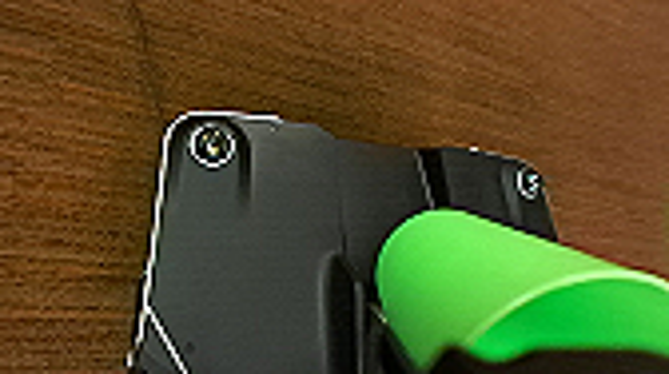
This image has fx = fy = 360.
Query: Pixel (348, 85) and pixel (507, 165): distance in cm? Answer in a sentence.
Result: Measured in 3D, the distance from pixel (348, 85) to pixel (507, 165) is 39.6 cm.
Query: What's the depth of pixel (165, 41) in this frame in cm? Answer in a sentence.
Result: Along the camera's viewing axis, pixel (165, 41) is 70.7 cm out.
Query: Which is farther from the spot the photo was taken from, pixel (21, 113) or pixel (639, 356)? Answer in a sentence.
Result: Looking at pixel (21, 113) and pixel (639, 356), the one further back is pixel (21, 113).
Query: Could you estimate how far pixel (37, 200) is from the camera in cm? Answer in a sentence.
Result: Measured from the camera, pixel (37, 200) is 59.4 cm away.
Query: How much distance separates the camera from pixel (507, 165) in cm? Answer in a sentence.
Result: In this image, the depth of pixel (507, 165) is roughly 66.1 cm.
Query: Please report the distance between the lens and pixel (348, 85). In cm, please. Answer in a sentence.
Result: The camera depth at pixel (348, 85) is 85.1 cm.
